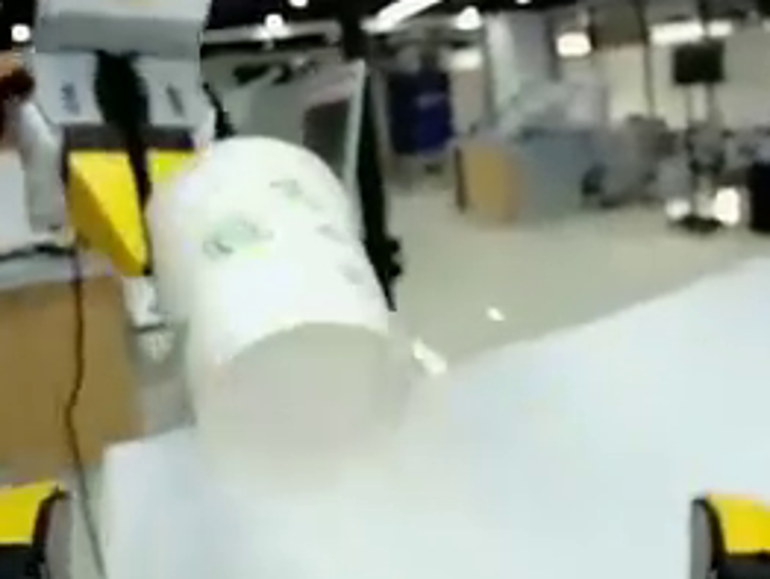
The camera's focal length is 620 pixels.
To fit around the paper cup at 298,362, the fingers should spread 1.9 inches.
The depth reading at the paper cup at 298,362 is 5.2 inches.
